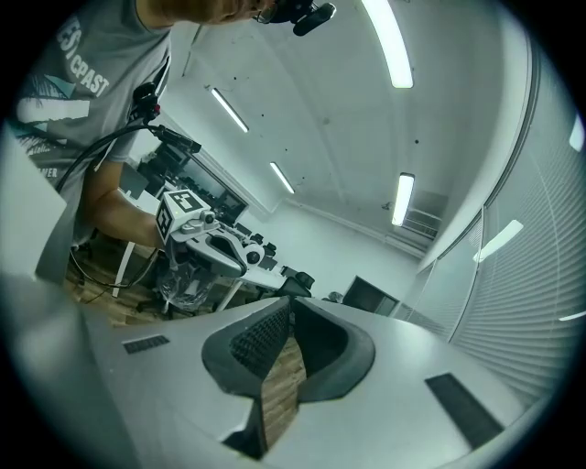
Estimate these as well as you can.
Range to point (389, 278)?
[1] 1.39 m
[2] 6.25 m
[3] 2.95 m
3
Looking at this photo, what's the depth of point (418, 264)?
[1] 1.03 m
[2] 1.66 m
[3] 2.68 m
3
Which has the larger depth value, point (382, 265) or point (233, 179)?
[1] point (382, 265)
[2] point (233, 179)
2
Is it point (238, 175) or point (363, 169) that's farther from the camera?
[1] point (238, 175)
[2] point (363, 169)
1
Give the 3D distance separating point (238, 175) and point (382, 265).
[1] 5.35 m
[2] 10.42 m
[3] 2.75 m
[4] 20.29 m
1
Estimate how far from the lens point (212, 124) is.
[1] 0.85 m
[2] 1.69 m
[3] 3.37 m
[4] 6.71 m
3
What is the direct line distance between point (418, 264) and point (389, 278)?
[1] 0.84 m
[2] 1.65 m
1
